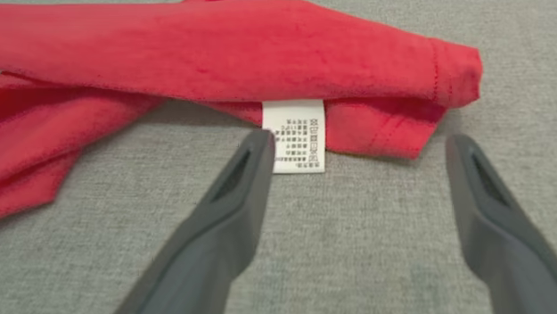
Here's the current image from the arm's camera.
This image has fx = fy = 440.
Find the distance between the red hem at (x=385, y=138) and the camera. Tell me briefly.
16.1 cm, roughly.
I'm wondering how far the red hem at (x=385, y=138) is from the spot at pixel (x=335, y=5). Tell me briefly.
12.9 cm or so.
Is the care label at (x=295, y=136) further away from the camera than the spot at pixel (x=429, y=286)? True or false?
true
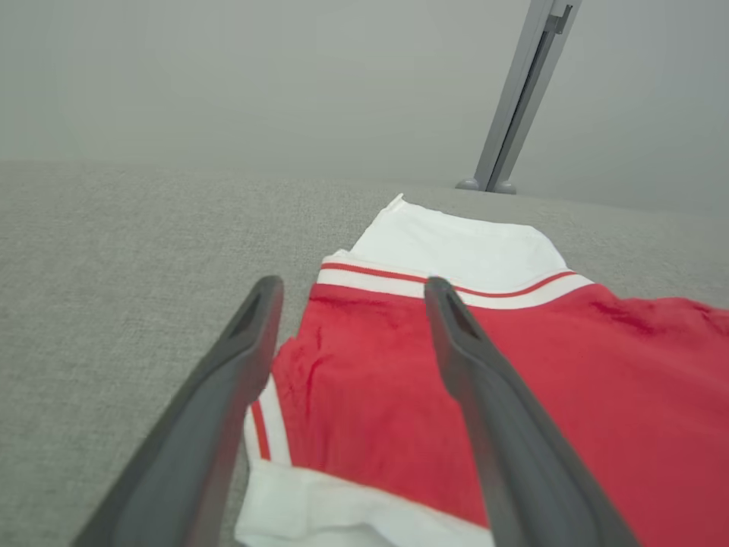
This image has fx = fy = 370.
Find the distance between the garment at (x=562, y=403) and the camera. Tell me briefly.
17.0 cm, roughly.
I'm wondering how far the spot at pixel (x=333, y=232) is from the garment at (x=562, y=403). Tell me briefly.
17.0 cm or so.
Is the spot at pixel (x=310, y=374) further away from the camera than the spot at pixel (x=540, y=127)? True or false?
false
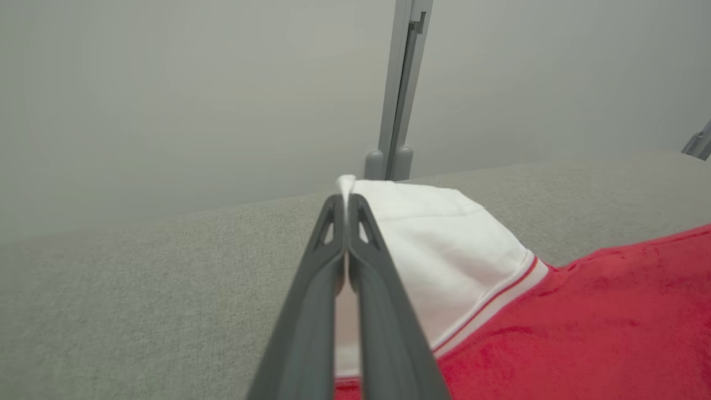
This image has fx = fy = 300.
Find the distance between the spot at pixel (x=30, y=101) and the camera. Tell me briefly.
41.5 cm, roughly.
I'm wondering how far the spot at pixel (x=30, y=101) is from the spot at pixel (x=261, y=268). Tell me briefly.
47.8 cm or so.
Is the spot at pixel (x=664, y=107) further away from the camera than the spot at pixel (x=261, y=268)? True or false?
true
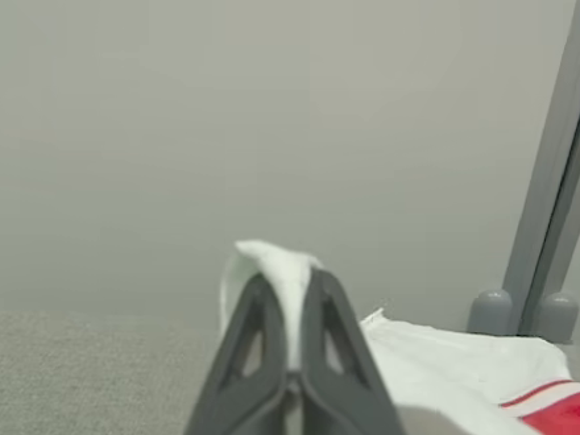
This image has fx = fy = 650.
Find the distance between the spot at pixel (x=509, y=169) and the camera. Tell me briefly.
60.8 cm, roughly.
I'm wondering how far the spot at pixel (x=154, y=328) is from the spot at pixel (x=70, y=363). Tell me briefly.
5.2 cm or so.
